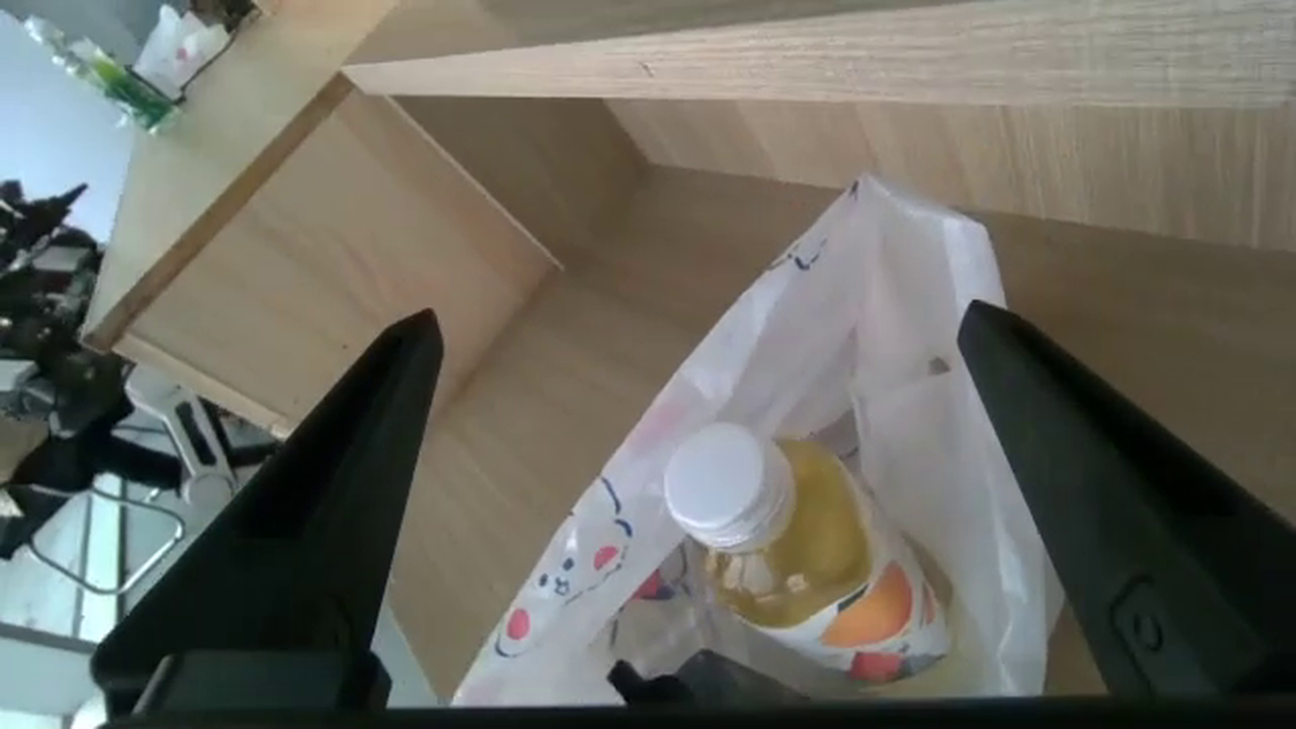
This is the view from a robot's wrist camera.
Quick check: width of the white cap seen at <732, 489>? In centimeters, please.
4.1 centimeters
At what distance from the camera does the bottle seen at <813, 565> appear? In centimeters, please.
22.1 centimeters
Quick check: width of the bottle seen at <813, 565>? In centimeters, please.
6.2 centimeters
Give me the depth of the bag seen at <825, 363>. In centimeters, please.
28.8 centimeters
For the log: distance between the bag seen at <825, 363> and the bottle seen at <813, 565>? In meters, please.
0.097 meters
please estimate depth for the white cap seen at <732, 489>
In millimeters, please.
205 millimeters
